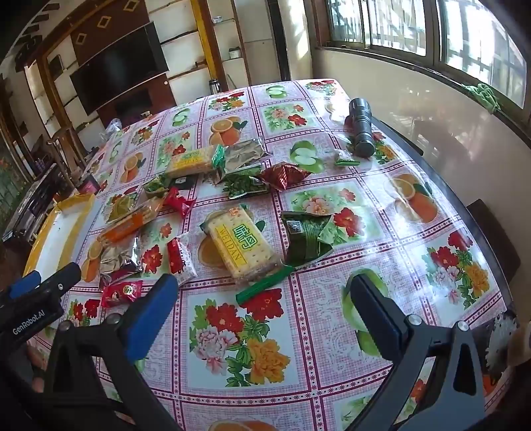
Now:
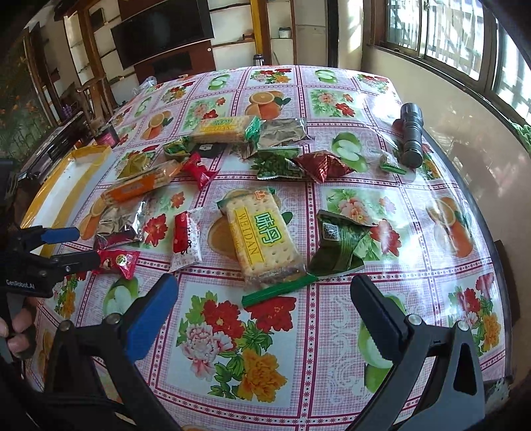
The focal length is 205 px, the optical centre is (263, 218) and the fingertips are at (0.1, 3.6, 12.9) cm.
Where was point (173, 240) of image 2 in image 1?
[169, 263]
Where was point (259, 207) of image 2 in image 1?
[234, 221]
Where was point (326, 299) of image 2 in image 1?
[307, 284]
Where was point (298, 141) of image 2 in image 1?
[259, 158]
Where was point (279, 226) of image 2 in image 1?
[254, 233]
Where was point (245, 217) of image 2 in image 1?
[224, 232]
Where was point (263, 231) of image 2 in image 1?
[241, 240]
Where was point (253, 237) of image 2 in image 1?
[235, 246]
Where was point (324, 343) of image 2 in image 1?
[313, 320]
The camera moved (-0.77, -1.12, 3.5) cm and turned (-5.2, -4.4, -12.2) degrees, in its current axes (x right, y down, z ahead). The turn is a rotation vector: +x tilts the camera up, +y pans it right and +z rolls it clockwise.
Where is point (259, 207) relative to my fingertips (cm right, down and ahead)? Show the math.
In image 1: (234, 221)
Lens distortion: small
With the camera's turn undone = (234, 221) rotated by (5.2, 4.4, 12.2) degrees = (252, 198)
Shift in y = 198 - 207 = -9 px, too small to triangulate
Depth by eye ≈ 18.7 cm
Right of the camera = (x - centre x) · depth / focal length = (259 - 263) · 18.7 / 205 = -0.4 cm
Down from the camera = (y - centre y) · depth / focal length = (207 - 218) · 18.7 / 205 = -1.0 cm
Offset = (right, down, depth) - fingertips = (-0.4, -1.0, 18.7) - (0.1, 3.6, 12.9) = (-0.5, -4.6, 5.8) cm
Is that point where the fingertips would close? no
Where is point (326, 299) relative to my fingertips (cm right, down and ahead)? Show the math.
In image 1: (307, 284)
Lens distortion: too large to triangulate
Depth by eye ≈ 15.0 cm
Right of the camera ≈ 5.1 cm
Down from the camera ≈ 6.5 cm
Offset = (right, down, depth) - fingertips = (5.1, 6.5, 15.0) - (0.1, 3.6, 12.9) = (5.0, 2.9, 2.1) cm
Is that point where the fingertips would close? no
